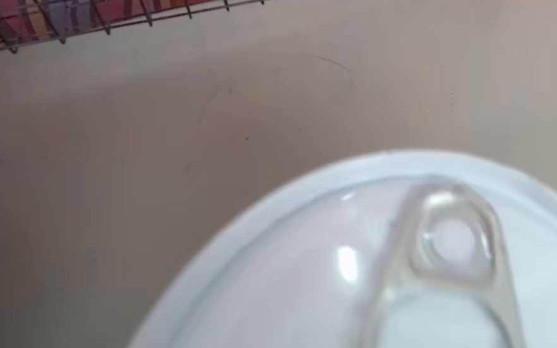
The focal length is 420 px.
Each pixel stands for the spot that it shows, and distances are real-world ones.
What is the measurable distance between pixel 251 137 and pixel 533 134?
0.10m

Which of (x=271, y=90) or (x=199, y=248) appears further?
(x=271, y=90)

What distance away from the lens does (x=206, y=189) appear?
14.5 centimetres

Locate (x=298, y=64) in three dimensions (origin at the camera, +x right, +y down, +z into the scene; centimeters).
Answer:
(0.8, -4.0, 16.6)

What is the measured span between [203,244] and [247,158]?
28 millimetres

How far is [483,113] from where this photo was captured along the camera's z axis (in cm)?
14.3

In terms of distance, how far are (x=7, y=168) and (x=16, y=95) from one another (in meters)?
0.03

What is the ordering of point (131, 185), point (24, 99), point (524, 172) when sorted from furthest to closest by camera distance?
1. point (24, 99)
2. point (131, 185)
3. point (524, 172)

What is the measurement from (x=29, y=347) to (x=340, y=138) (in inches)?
3.56

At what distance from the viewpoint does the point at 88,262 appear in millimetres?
140

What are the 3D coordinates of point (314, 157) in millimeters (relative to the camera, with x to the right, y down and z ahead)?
(12, -5, 145)

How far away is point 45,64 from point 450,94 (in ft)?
0.48

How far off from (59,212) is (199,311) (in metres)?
0.06

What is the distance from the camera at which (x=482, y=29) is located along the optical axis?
0.16 m

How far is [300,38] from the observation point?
0.568 ft

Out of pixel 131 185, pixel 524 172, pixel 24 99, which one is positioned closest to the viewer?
pixel 524 172

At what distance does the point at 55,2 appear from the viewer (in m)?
0.36

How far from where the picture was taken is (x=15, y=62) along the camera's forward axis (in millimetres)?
183

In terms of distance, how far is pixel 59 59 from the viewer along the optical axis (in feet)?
0.60

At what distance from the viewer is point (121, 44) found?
0.18 metres

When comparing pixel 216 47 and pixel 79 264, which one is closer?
pixel 79 264

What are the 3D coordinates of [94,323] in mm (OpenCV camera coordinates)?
(-41, 32, 132)

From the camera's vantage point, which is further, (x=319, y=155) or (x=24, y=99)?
(x=24, y=99)
